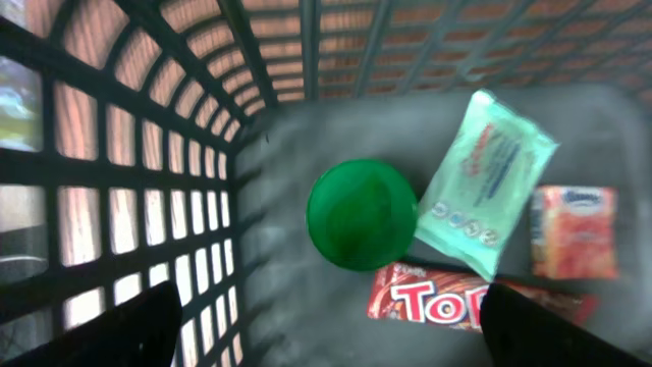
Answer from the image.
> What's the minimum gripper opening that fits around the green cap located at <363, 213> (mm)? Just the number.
64
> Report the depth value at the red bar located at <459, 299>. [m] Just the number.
0.256
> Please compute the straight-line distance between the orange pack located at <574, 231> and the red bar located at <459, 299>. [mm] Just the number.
103
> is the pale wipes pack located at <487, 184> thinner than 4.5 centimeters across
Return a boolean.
False
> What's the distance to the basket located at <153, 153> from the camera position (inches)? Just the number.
6.2
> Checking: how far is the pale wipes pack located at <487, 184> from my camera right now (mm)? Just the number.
259
